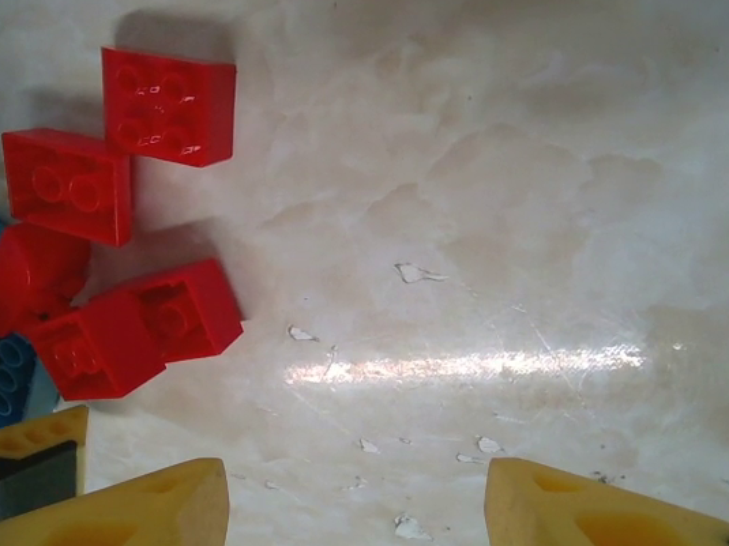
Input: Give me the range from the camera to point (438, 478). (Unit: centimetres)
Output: Depth: 21.2 centimetres.
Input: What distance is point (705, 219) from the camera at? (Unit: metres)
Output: 0.154 metres from the camera.
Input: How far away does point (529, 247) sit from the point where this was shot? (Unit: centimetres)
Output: Close to 17.1 centimetres.
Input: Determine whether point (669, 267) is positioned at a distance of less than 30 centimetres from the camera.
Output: yes
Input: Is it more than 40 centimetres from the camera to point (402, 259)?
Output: no
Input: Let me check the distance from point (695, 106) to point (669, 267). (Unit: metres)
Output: My estimate is 0.046 metres.
